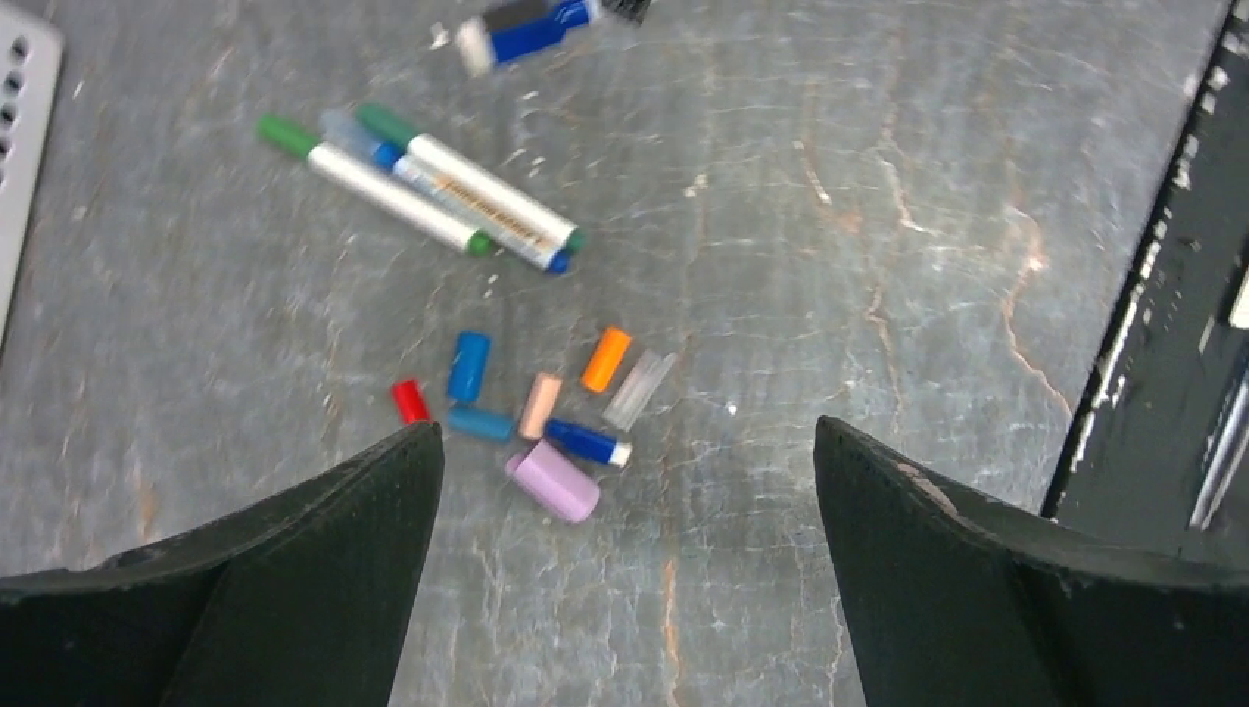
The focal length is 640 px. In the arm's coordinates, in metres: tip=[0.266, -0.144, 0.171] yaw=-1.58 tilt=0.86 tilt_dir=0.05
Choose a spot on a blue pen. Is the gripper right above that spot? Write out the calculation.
Blue pen: pixel (530, 33)
Where the gripper would land: (651, 385)
Gap right in the picture: about -0.033 m
Gap up in the picture: about 0.118 m
Picture right, in the arm's axes = (cos(yaw), sin(yaw)) = (cos(-1.58), sin(-1.58)) = (-0.009, -1.000)
Picture up, in the arm's axes = (-sin(yaw), cos(yaw)) = (1.000, -0.009)
Move = gap right * picture right + gap up * picture up = -0.033 * (-0.009, -1.000) + 0.118 * (1.000, -0.009) = (0.118, 0.032) m
Target = tip + move = (0.266, -0.144) + (0.118, 0.032) = (0.384, -0.112) m
Length of the move = sqrt(0.118^2 + 0.032^2) = 0.122 m
Lined up (within 0.02 m)? 0.122 >= 0.02, so no
